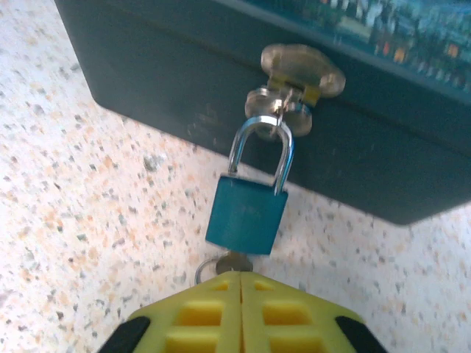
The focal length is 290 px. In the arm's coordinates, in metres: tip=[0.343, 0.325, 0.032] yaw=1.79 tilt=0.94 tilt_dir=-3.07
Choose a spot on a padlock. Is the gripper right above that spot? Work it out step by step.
Padlock: pixel (247, 206)
Where the gripper would land: (230, 292)
Offset right in the picture ≈ 0.002 m
Offset up in the picture ≈ 0.026 m
Picture right, in the arm's axes = (cos(yaw), sin(yaw)) = (cos(1.79), sin(1.79)) = (-0.217, 0.976)
Picture up, in the arm's axes = (-sin(yaw), cos(yaw)) = (-0.976, -0.217)
Move = offset right × picture right + offset up × picture up = 0.002 × (-0.217, 0.976) + 0.026 × (-0.976, -0.217) = (-0.026, -0.004) m
New position = tip + move = (0.343, 0.325) + (-0.026, -0.004) = (0.317, 0.321) m
Length of the move = √((-0.026)² + (-0.004)²) = 0.026 m
Lined up (within 0.02 m)? 0.026 ≥ 0.02, so no
